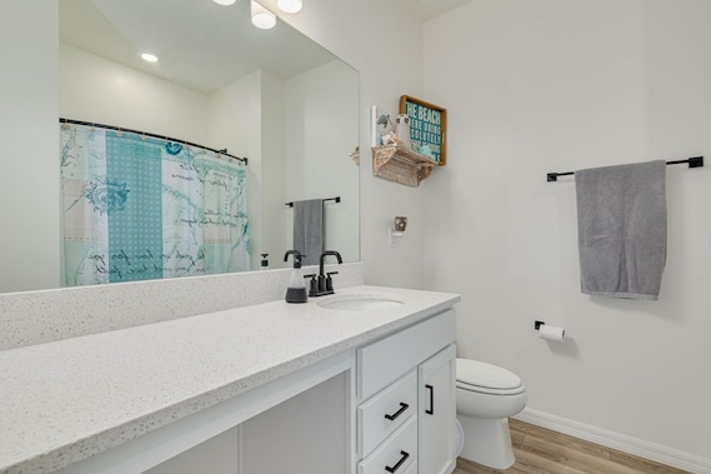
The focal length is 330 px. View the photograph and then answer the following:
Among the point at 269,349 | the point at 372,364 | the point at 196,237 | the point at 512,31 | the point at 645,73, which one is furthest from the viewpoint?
the point at 512,31

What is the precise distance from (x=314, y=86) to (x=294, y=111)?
206 millimetres

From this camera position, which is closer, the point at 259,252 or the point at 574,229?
the point at 259,252

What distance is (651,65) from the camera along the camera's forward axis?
1715mm

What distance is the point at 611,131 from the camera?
1.82 m

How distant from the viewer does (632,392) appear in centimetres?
173

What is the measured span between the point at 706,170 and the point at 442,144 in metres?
1.34

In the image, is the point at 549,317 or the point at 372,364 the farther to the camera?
the point at 549,317

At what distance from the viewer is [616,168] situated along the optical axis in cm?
174

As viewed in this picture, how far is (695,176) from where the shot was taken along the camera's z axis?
1.60 meters

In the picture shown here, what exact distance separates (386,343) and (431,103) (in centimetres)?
199

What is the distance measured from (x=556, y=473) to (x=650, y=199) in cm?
141

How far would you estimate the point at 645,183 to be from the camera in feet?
5.46

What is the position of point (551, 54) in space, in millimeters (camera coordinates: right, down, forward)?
(1177, -1094, 2010)

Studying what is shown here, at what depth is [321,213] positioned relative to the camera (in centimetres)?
166

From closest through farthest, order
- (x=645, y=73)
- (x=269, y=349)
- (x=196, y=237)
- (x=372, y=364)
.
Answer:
(x=269, y=349), (x=372, y=364), (x=196, y=237), (x=645, y=73)

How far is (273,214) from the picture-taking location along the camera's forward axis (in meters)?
1.42

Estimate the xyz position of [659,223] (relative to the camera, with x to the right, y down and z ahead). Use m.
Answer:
(1.49, -0.07, 1.63)

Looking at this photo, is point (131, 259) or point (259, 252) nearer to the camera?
point (131, 259)

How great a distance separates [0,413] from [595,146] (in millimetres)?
2436

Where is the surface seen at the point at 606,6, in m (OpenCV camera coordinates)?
(1.38, -1.26, 1.84)

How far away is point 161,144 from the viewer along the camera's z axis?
1056 millimetres

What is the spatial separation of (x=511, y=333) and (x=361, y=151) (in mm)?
1472
